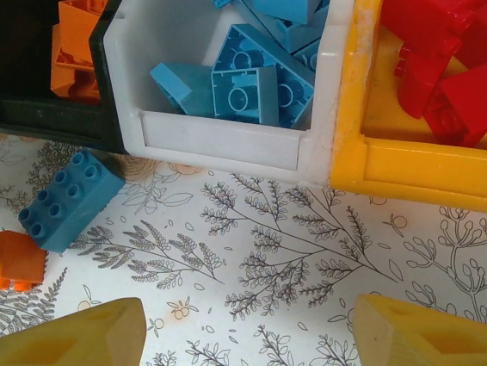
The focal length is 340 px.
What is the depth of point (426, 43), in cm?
16.3
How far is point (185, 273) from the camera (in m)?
0.20
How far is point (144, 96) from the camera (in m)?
0.19
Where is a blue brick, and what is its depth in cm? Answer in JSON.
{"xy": [84, 186], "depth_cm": 21.4}
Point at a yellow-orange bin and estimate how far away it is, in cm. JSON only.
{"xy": [389, 156], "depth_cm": 15.2}
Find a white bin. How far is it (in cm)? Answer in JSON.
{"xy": [167, 21], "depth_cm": 20.2}
